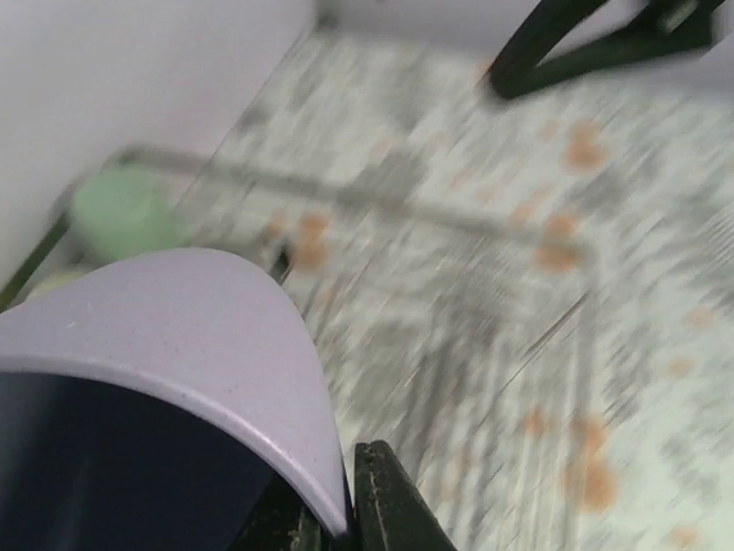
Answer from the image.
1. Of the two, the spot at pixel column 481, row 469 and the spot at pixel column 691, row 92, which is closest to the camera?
The spot at pixel column 481, row 469
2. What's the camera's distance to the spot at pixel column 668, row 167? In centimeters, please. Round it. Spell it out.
Sixty-two centimetres
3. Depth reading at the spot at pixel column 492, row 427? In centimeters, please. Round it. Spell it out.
Forty-five centimetres
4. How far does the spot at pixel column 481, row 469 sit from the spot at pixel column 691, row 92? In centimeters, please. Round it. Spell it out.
Fifty-five centimetres
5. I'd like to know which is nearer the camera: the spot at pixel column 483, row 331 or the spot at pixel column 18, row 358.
The spot at pixel column 18, row 358
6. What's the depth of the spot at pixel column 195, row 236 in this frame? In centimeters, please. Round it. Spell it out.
Fifty-six centimetres
